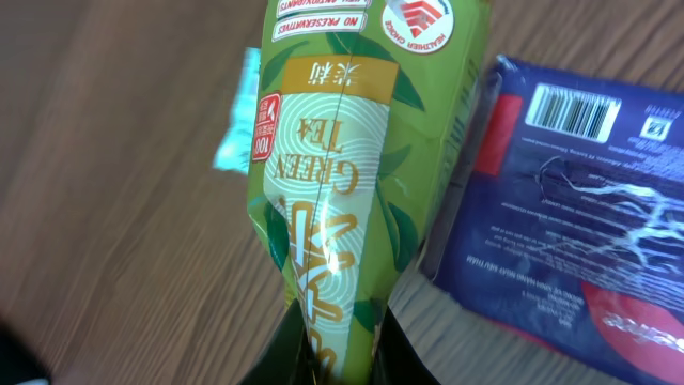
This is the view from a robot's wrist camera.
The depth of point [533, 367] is twenty centimetres.
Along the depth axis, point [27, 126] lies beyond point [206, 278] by six centimetres.
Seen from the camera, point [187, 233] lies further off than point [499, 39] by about seven centimetres.
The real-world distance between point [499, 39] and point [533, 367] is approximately nineteen centimetres.
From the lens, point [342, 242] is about seven centimetres away.
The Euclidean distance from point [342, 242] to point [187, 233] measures twenty-four centimetres.
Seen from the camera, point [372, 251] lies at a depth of seven centimetres.
